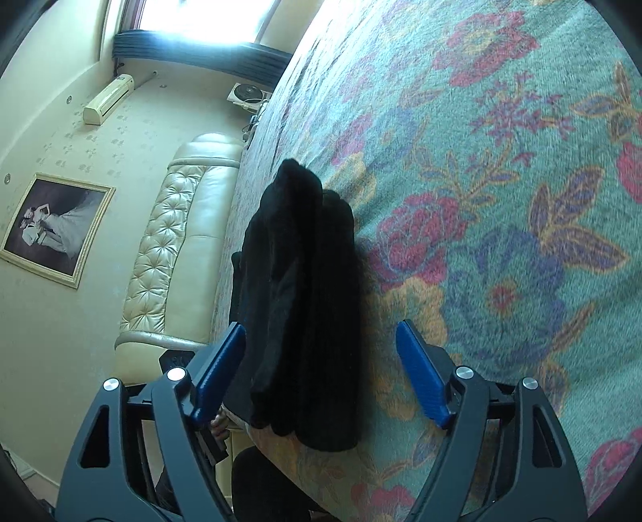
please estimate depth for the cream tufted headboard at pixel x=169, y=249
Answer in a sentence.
Measured from the camera, the cream tufted headboard at pixel x=169, y=249 is 128.8 centimetres away.

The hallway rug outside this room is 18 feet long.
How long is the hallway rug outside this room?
18 feet

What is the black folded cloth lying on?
The black cloth is lying on the floral bedspread.

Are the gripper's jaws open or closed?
Open

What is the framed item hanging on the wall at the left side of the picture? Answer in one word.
Picture

